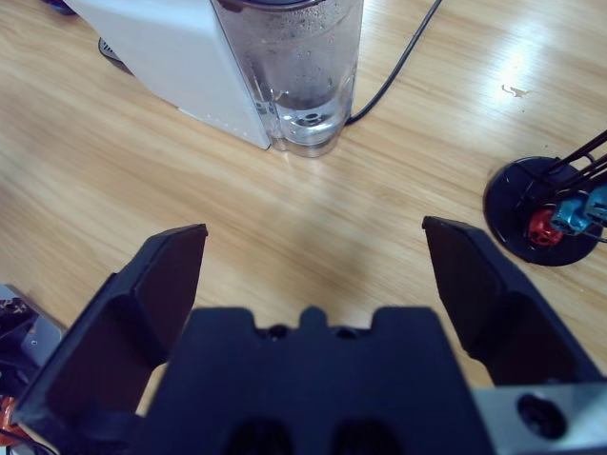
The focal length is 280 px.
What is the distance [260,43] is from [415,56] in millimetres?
236

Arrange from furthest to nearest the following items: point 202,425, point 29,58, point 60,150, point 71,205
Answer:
1. point 29,58
2. point 60,150
3. point 71,205
4. point 202,425

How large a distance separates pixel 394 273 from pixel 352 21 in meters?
0.206

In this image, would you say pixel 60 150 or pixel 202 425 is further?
pixel 60 150

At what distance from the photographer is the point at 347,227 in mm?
290

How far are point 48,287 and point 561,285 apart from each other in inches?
20.61

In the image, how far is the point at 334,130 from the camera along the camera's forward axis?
0.289 m

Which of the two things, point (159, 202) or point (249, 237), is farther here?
point (159, 202)

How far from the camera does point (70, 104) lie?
0.372 m

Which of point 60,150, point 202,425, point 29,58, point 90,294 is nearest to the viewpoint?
point 202,425

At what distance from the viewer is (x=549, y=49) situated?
0.318 m

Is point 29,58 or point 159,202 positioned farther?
point 29,58

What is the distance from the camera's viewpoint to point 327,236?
0.949 ft

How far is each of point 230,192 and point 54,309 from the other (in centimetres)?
22.4

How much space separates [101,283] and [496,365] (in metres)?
0.351

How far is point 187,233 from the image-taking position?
10.4 cm

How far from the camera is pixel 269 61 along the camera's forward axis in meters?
0.195

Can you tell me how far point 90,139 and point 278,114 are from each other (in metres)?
0.258

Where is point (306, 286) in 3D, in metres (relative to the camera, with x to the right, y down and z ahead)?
(0.003, 0.058, 0.278)

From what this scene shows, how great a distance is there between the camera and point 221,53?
0.662 ft

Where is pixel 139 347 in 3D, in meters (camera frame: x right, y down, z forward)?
(-0.047, 0.034, 0.080)

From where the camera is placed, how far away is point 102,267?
307 mm

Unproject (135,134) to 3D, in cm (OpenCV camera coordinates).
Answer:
(-20.0, -11.1, 34.8)
